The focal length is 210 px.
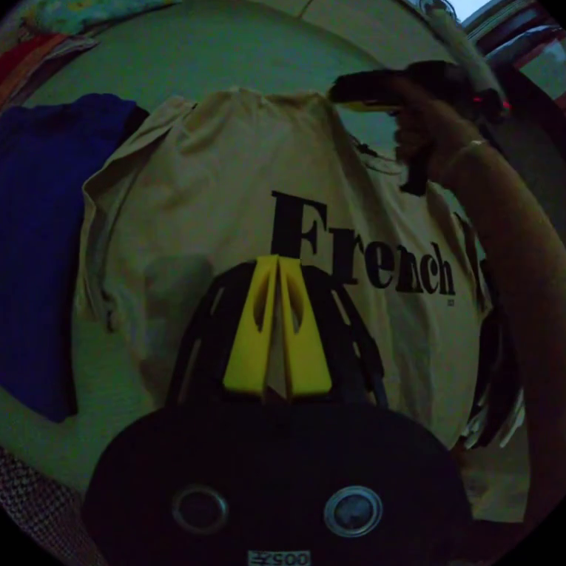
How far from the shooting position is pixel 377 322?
0.258 metres

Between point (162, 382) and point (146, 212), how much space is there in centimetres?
16.1

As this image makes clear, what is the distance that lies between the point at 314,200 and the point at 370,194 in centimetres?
11.1

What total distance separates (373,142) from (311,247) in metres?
0.321

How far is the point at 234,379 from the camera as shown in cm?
6.6

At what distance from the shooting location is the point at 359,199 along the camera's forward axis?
279mm

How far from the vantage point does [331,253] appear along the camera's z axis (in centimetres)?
24.6

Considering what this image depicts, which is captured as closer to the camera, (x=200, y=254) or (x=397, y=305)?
(x=200, y=254)

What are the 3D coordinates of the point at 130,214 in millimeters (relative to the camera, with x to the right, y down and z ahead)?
(-151, -66, 167)

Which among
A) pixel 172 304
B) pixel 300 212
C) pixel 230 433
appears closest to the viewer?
pixel 230 433

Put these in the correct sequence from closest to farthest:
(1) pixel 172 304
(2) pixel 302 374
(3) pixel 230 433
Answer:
(3) pixel 230 433 → (2) pixel 302 374 → (1) pixel 172 304

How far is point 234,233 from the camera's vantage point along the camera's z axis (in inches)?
8.01

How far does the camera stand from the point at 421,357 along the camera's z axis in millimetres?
284

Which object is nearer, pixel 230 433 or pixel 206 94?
pixel 230 433

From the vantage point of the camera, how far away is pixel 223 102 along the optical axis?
0.212 meters

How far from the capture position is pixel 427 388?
0.926 feet

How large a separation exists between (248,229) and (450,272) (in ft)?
1.362

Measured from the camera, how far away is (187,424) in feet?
0.154

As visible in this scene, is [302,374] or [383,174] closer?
[302,374]

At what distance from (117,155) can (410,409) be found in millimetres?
512

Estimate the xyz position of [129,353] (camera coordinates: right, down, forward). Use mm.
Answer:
(-138, 65, 152)

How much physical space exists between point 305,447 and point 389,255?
30.0 centimetres

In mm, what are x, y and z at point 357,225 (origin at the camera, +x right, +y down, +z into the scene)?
(104, -79, 271)
